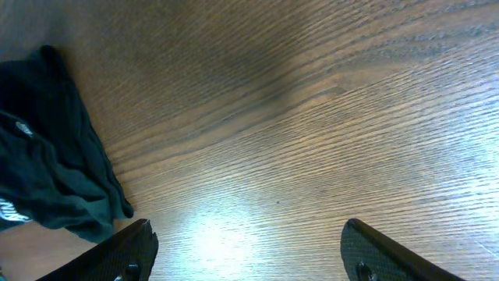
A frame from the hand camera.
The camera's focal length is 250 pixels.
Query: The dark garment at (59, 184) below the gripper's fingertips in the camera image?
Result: No.
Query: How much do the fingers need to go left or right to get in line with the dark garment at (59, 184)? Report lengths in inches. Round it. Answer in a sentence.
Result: Laterally, the dark garment at (59, 184) lies away from the gripper tips by 8in left.
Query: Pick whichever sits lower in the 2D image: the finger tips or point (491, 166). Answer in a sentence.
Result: In the 2D image, the finger tips appear lower than point (491, 166).
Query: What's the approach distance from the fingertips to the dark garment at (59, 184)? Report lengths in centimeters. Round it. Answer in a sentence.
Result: Looking down the gripper's axis, the fingertips are behind the dark garment at (59, 184) by 14cm.
